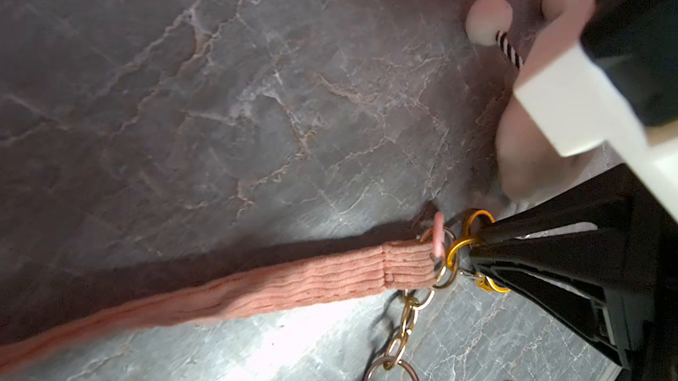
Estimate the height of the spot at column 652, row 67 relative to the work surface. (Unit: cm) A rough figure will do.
roughly 11 cm
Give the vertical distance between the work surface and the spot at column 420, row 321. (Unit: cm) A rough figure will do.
roughly 0 cm
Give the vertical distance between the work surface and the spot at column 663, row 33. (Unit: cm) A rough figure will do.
roughly 11 cm
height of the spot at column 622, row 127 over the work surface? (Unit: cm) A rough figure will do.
roughly 10 cm
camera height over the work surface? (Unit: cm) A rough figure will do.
roughly 14 cm
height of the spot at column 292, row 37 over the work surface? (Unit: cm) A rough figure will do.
roughly 0 cm
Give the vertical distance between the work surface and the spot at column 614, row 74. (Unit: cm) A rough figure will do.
roughly 10 cm
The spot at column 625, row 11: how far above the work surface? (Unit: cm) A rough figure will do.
roughly 10 cm
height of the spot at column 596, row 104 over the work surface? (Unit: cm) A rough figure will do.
roughly 10 cm
